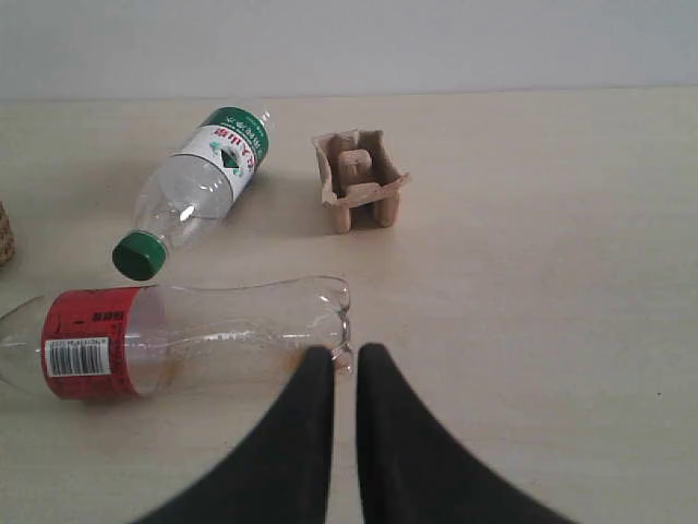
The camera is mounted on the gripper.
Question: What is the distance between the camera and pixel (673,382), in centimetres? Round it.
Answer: 31

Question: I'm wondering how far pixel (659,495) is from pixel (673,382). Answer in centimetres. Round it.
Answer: 7

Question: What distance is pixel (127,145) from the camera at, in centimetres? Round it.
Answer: 58

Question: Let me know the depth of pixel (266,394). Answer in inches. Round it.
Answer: 13

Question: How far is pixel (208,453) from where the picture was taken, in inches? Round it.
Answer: 11

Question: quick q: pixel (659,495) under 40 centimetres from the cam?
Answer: Yes.

